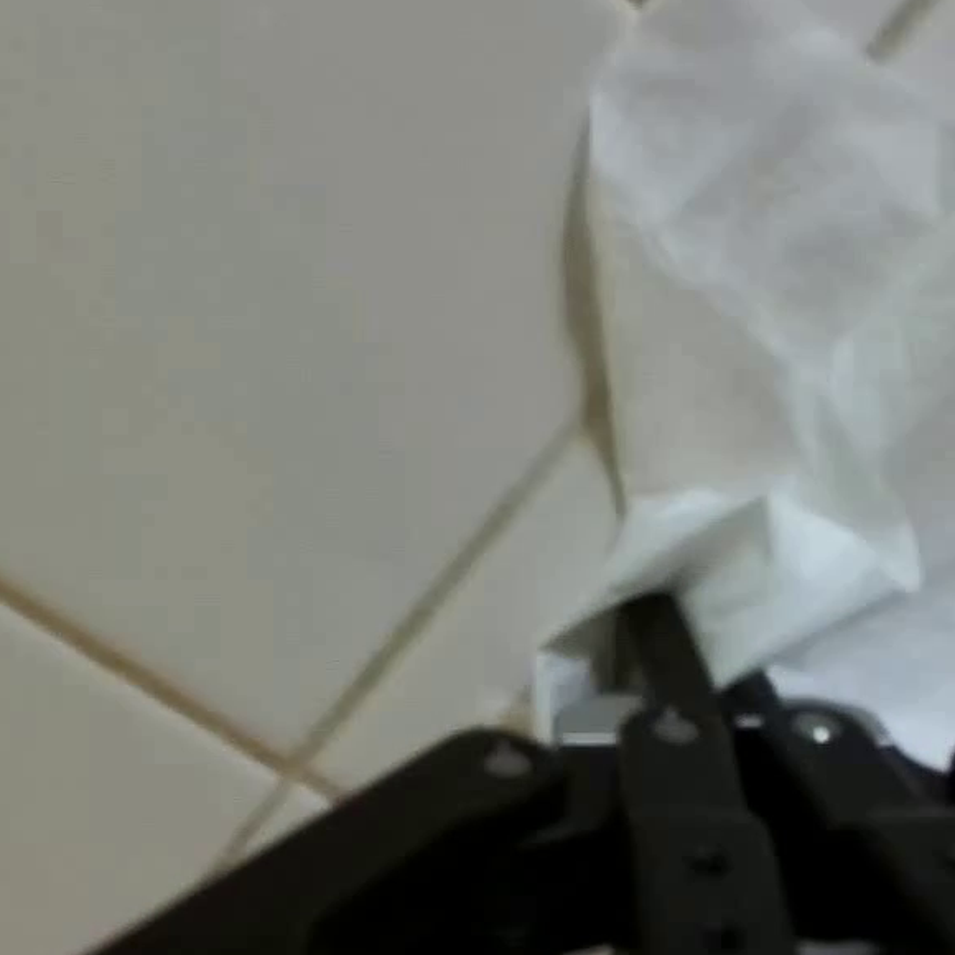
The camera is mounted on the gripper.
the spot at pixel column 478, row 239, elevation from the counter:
0 centimeters.
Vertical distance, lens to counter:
15 centimeters.
